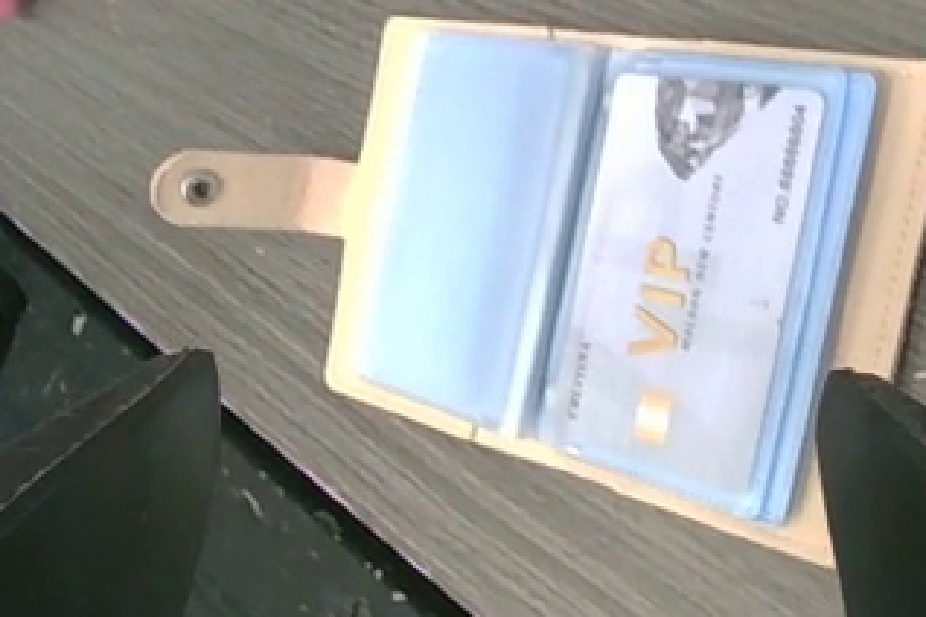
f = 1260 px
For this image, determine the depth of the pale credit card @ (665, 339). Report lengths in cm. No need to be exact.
28 cm
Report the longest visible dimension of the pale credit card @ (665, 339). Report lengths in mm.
89 mm
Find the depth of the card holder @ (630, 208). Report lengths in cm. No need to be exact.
29 cm
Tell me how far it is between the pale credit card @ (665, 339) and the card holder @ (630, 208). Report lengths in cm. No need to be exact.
3 cm
